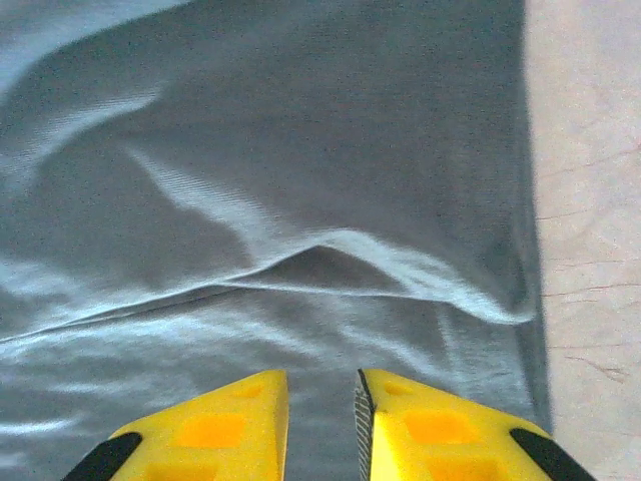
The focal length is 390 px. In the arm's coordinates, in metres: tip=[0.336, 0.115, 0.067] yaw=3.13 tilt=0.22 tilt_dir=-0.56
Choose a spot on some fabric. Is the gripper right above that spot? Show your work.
Fabric: pixel (250, 187)
Going straight down, the gripper lands at: (346, 301)
Error right in the image ≈ -0.028 m
Error up in the image ≈ 0.040 m
Image right, in the arm's axes = (cos(yaw), sin(yaw)) = (cos(3.13), sin(3.13)) = (-1.000, 0.012)
Image up, in the arm's axes = (-sin(yaw), cos(yaw)) = (-0.012, -1.000)
Move = error right * image right + error up * image up = -0.028 * (-1.000, 0.012) + 0.040 * (-0.012, -1.000) = (0.028, -0.040) m
Target = tip + move = (0.336, 0.115) + (0.028, -0.040) = (0.364, 0.075) m
Distance to move = sqrt(0.028^2 + (-0.040)^2) = 0.049 m
Lined up (within 0.02 m)? 0.049 >= 0.02, so no
